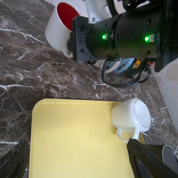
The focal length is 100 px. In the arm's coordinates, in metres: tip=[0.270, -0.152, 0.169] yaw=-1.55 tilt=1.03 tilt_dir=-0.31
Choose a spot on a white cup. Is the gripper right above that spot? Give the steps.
White cup: at (130, 117)
Going straight down, the gripper lands at: (42, 145)
Gap right in the picture ≈ 0.207 m
Gap up in the picture ≈ 0.062 m
Picture right, in the arm's axes = (cos(yaw), sin(yaw)) = (cos(-1.55), sin(-1.55)) = (0.021, -1.000)
Picture up, in the arm's axes = (-sin(yaw), cos(yaw)) = (1.000, 0.021)
Move = gap right × picture right + gap up × picture up = 0.207 × (0.021, -1.000) + 0.062 × (1.000, 0.021) = (0.066, -0.206) m
Goal = tip + move = (0.270, -0.152) + (0.066, -0.206) = (0.336, -0.358) m
Distance to move = √(0.066² + (-0.206)²) = 0.216 m
Lined up (within 0.02 m)? 0.216 ≥ 0.02, so no
